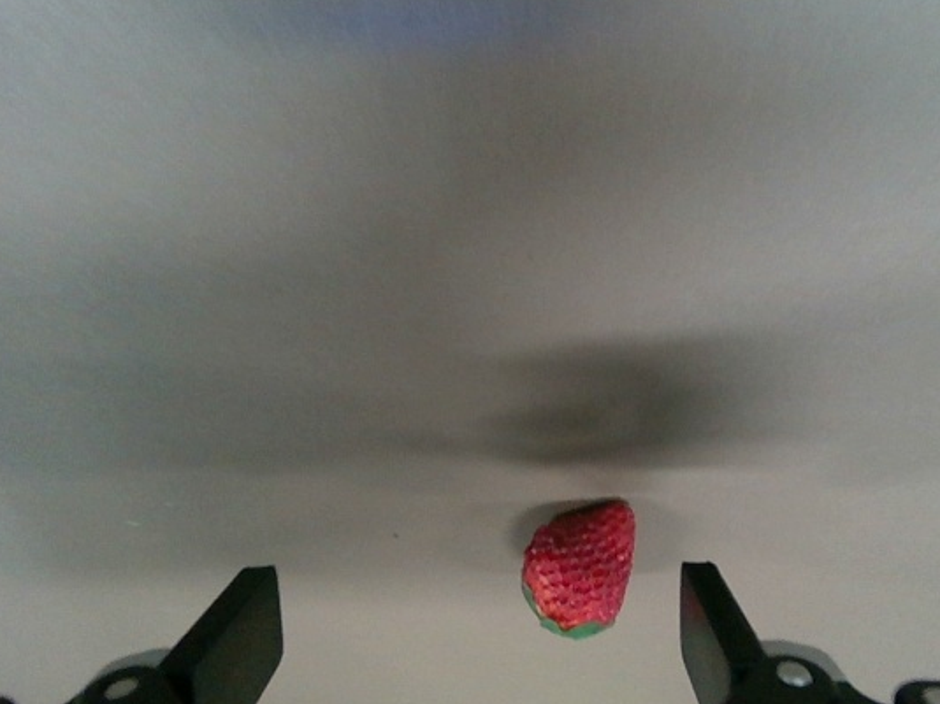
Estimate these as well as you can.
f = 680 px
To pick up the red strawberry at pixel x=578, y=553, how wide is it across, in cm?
Best guess: 2.9 centimetres.
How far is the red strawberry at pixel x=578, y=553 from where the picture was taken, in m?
Depth: 0.187 metres.
